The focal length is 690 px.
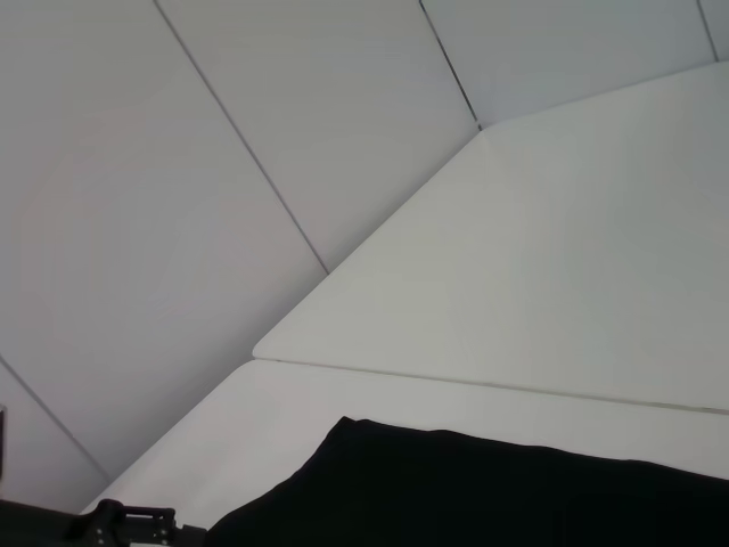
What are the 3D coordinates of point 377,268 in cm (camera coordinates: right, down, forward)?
(0.8, -0.9, 89.6)

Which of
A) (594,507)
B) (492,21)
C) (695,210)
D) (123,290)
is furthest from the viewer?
(492,21)

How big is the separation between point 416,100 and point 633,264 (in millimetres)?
580

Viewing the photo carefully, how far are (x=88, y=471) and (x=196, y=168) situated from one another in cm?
38.9

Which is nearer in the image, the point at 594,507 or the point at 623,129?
the point at 594,507

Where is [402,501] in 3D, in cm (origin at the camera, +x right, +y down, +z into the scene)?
(2.2, 16.0, 48.9)

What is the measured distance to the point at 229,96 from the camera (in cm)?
90.3

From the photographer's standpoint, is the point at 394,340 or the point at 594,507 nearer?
the point at 594,507

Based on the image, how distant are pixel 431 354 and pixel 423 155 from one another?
0.53 metres

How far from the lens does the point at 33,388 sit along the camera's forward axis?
2.587 feet

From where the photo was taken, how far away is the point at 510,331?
60.3cm

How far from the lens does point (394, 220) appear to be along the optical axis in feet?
3.34

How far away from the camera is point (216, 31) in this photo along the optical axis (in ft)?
2.91

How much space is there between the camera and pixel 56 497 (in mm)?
805

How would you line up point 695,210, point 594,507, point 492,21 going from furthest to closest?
point 492,21 → point 695,210 → point 594,507

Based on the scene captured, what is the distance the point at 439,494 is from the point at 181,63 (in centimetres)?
63.2

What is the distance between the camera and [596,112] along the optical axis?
94.9cm

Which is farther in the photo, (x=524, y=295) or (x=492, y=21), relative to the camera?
(x=492, y=21)

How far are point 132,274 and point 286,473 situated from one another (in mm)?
368

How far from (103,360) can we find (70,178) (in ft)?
0.71

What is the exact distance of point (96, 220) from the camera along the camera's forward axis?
81.7 cm

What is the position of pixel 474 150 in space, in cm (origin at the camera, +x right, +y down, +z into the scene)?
(16.3, -19.7, 109.4)

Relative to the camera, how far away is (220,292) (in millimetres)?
910
